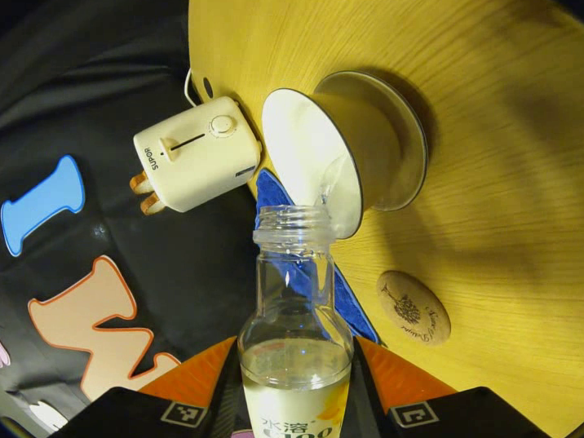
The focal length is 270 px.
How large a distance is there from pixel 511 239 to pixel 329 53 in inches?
6.09

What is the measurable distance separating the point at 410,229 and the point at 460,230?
0.04 metres

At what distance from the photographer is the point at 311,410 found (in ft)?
0.28

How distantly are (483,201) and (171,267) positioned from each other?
47.9 centimetres

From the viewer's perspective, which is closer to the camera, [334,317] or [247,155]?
[334,317]

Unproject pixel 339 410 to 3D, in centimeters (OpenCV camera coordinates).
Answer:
(2.3, 10.4, 9.2)

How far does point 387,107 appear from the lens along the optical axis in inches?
3.99

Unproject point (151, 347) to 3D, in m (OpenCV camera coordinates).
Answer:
(-0.273, 0.273, 0.388)

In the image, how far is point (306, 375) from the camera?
0.09 m

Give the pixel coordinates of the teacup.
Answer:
[320, 152]

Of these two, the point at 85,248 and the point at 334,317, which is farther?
the point at 85,248

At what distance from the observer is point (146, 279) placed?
1.382ft

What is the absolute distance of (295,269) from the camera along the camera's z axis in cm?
10.0

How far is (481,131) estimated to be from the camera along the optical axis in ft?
0.26

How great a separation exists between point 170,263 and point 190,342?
175mm

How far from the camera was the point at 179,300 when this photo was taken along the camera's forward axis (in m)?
0.43

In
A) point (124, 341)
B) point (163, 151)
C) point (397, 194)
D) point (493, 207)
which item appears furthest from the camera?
point (124, 341)

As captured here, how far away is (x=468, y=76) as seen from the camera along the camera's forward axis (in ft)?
0.23

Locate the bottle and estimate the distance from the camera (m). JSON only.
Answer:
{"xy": [295, 328], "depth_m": 0.097}
